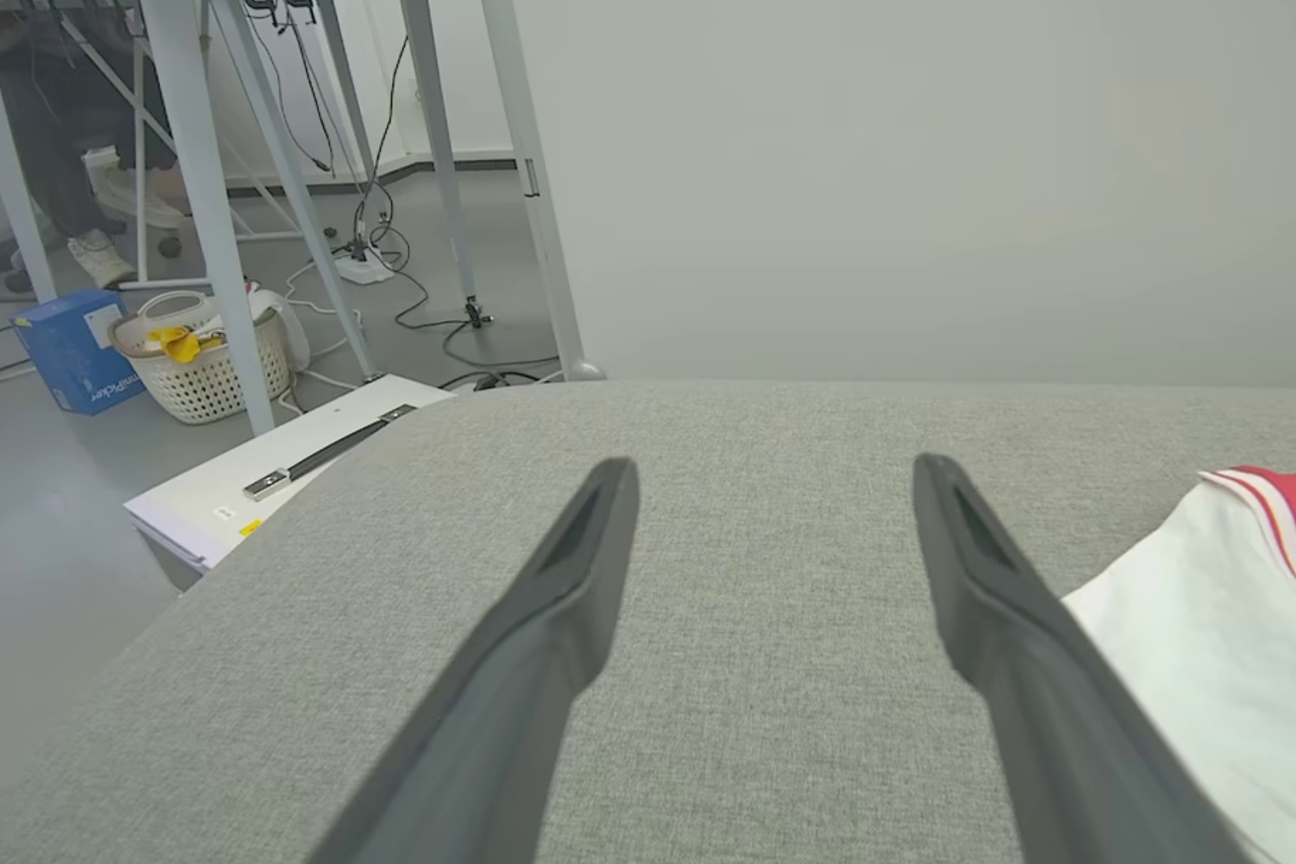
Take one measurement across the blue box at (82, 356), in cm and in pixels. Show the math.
True span ~ 18.5 cm
Edge pixels: (61, 298), (102, 408)
Span in the image = sqrt((102 - 61)**2 + (408 - 298)**2) = 117 px
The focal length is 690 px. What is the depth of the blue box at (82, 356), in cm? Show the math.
Distance = focal length * true span / span in the image = 690 * 18.5 / 117 = 109.1 cm
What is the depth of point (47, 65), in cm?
149.2
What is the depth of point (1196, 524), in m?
0.26
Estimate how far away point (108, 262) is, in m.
1.63
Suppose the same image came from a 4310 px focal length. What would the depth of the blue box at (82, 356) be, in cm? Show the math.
Distance = focal length * true span / span in the image = 4310 * 18.5 / 117 = 681.5 cm
